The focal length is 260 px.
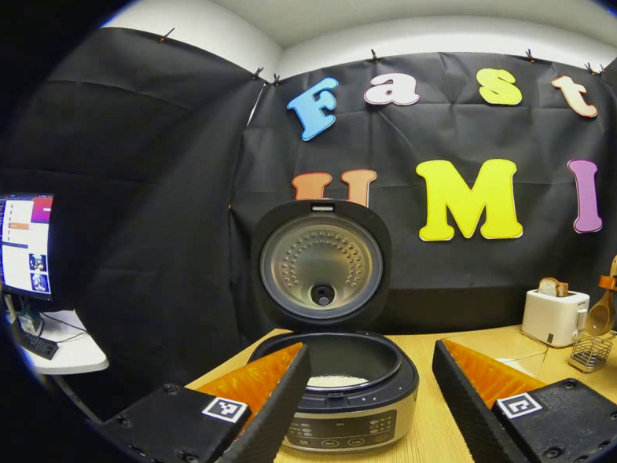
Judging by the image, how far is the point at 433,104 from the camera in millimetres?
722

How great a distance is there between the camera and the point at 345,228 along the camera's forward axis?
0.367 metres

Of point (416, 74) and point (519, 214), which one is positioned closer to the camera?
point (519, 214)

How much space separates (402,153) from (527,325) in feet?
2.487

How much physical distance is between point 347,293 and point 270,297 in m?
0.127

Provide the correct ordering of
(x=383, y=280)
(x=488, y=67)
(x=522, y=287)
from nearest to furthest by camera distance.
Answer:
(x=383, y=280)
(x=522, y=287)
(x=488, y=67)

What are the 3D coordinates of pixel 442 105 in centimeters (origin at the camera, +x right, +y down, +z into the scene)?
(44.8, -53.5, 70.3)

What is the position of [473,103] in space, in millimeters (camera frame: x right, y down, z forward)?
(550, -549, 643)

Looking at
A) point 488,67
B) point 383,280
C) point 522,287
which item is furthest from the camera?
point 488,67

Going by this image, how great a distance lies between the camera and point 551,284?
41.8 centimetres

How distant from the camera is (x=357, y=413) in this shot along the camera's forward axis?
17.4 cm

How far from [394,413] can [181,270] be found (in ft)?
2.847

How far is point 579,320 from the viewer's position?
11.25 inches

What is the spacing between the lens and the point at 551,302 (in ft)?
1.248

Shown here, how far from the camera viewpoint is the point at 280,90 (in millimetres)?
1091

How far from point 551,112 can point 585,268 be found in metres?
0.665

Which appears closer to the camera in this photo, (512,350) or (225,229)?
(512,350)

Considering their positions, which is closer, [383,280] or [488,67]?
[383,280]

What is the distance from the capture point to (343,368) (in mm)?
349

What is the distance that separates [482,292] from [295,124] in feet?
3.381

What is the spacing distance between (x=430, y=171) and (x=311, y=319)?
631 millimetres

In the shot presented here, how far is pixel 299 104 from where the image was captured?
3.309 ft

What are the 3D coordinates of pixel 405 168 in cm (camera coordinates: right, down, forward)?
(31.0, -24.2, 75.9)
